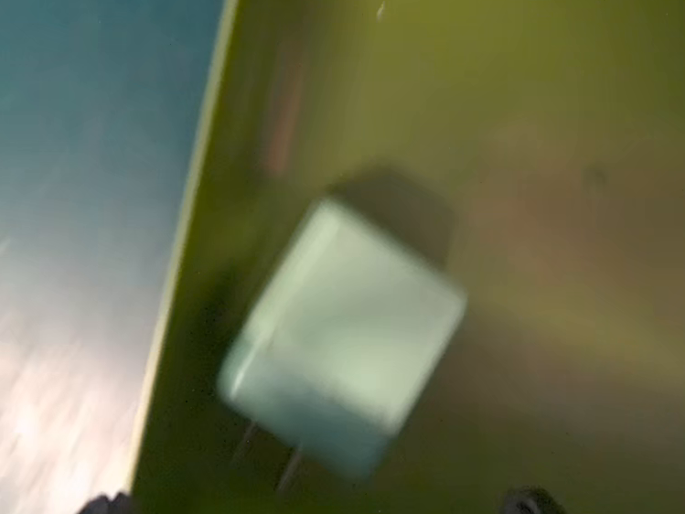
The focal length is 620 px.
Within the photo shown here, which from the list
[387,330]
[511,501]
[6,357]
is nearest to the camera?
[511,501]

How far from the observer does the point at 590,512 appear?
17.6cm

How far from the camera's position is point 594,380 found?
17.4 centimetres

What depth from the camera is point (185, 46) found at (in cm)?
15.5

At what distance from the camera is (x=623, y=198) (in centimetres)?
16.9

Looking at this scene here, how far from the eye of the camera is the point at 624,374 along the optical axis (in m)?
0.175

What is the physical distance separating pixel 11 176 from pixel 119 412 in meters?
0.064

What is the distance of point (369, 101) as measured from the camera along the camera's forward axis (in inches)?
6.19

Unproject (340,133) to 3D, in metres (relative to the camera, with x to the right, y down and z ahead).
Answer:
(-0.001, -0.030, 0.157)

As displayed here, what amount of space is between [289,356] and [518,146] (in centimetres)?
8.0

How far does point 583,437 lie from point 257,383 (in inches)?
3.69

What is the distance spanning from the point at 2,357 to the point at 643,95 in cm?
18.1

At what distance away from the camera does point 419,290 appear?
0.138m

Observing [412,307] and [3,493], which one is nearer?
[412,307]

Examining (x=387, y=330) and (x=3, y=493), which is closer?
(x=387, y=330)

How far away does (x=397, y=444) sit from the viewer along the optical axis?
0.166m

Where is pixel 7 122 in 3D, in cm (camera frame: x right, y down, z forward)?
(-8.7, -3.3, 15.1)

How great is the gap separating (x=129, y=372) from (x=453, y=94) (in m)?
0.109

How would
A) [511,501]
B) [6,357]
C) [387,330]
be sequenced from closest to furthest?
1. [511,501]
2. [387,330]
3. [6,357]

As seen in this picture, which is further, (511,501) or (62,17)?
(62,17)

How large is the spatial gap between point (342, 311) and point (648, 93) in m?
0.100

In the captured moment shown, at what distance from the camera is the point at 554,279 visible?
169mm

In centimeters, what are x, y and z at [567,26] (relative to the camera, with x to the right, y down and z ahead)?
(5.8, -5.7, 16.1)
